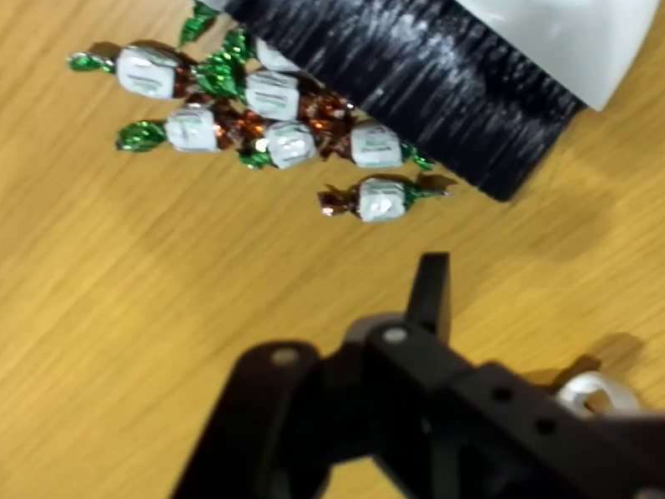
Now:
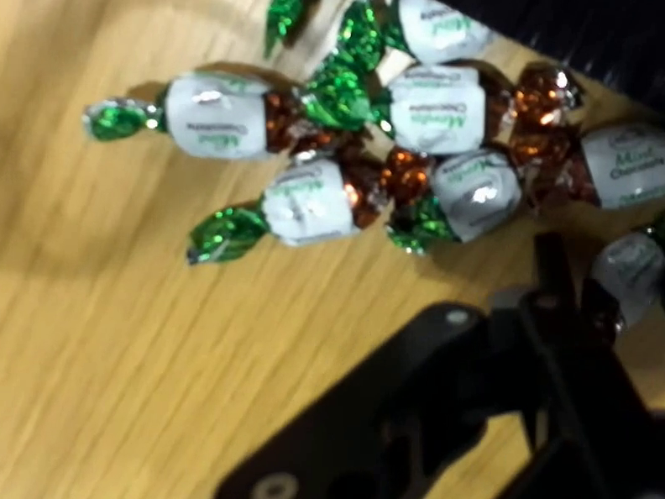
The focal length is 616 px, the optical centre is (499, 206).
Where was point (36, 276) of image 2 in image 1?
[16, 135]
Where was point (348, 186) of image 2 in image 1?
[217, 126]
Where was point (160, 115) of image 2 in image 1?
[112, 66]
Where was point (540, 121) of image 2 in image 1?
[330, 113]
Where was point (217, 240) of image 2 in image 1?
[136, 139]
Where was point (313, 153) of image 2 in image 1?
[198, 105]
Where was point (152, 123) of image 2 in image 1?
[106, 68]
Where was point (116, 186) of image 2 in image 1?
[76, 94]
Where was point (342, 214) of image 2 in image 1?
[211, 140]
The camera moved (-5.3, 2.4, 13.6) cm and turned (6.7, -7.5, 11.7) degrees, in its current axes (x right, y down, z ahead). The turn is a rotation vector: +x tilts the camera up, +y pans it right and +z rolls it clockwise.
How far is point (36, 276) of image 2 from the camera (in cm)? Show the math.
Match in image 1: (16, 135)
Lens distortion: small
Without the rotation = (16, 135) rotated by (-6.7, 7.5, -11.7) degrees = (137, 293)
Parallax in x = 137 - 36 = 101 px
Pixels from centre = 137 - 499 = -362 px
Depth = (focal length * move right - pixels from centre * move ahead) / parallax = (616 * (-5.3) - (-362) * 13.6) / 101 = (-3264.8 - (-4923.2)) / 101 = 1658.4 / 101 = 16.4 cm
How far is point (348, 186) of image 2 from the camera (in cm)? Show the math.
Match in image 1: (217, 126)
Lens distortion: small
Without the rotation = (217, 126) rotated by (-6.7, 7.5, -11.7) degrees = (307, 248)
Parallax in y = 248 - 186 = 62 px
Pixels from centre = 248 - 206 = 42 px
Depth = (focal length * move down - pixels from centre * move ahead) / parallax = (616 * 2.4 - 42 * 13.6) / 62 = (1478.4 - 571.2) / 62 = 907.2 / 62 = 14.6 cm
